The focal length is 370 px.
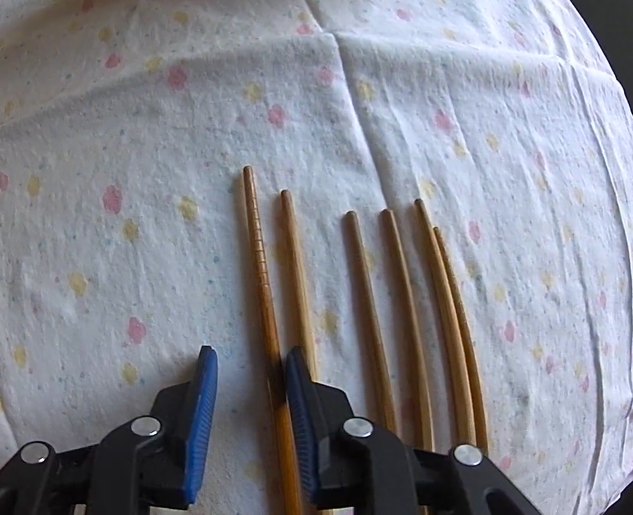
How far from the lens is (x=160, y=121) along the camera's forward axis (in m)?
0.13

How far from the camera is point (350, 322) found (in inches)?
5.33

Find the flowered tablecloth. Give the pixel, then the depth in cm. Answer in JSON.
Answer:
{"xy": [76, 176], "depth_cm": 11.8}

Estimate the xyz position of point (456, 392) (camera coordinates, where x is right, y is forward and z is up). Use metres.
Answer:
(0.061, 0.139, -0.055)

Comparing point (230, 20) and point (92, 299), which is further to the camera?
point (230, 20)

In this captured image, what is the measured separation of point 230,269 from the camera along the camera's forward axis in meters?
0.13

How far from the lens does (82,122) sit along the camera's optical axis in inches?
4.72

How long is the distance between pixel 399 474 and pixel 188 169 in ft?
0.40

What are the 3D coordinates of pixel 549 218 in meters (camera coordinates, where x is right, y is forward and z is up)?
(0.125, 0.164, 0.021)

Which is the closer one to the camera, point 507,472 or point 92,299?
point 92,299

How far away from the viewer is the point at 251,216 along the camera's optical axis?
13.1cm

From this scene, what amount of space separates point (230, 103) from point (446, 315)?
4.72 inches

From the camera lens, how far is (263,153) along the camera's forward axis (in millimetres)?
134

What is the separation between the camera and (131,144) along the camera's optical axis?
12.4cm

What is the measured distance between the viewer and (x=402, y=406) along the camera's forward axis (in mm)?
137

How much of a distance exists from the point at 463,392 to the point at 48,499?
0.15 m

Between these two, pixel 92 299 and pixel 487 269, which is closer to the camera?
pixel 92 299

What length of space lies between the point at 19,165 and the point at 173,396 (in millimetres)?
118
